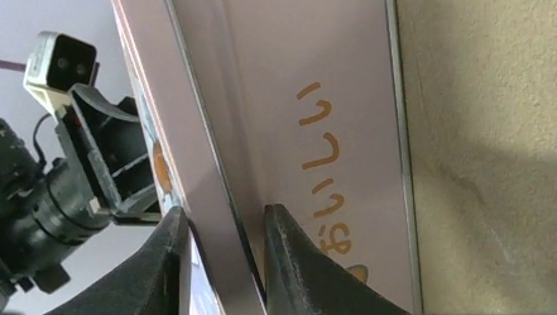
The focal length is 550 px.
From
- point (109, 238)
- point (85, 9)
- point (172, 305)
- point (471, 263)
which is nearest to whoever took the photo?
point (172, 305)

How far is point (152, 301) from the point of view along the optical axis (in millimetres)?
82

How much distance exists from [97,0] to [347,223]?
17.27 inches

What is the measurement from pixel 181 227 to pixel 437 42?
0.241 ft

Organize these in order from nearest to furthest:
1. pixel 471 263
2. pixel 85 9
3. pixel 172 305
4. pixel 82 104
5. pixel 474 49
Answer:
1. pixel 172 305
2. pixel 474 49
3. pixel 471 263
4. pixel 82 104
5. pixel 85 9

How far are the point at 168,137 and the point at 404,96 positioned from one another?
0.067 metres

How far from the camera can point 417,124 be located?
151 mm

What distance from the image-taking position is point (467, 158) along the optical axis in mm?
132

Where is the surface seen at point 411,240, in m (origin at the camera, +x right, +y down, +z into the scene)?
(0.039, 0.025, 0.166)

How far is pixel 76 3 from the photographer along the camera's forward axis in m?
0.509

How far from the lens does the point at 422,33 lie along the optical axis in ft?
0.446

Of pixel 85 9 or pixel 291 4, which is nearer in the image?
pixel 291 4

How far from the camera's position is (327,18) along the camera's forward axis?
13.9 centimetres

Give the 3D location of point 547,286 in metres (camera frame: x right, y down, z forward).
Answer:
(0.055, 0.027, 0.117)

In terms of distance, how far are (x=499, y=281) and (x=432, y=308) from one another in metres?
0.042

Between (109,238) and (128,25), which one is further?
(109,238)

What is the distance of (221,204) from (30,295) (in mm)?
518

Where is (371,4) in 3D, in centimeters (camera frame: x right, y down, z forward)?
(2.3, -3.9, 14.2)

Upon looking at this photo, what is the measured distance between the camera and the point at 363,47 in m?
0.144

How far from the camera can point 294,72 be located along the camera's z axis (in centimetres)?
14.0

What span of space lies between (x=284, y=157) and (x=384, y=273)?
5.1 cm

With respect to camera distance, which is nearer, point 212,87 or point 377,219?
point 212,87

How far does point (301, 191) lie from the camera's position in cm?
15.0
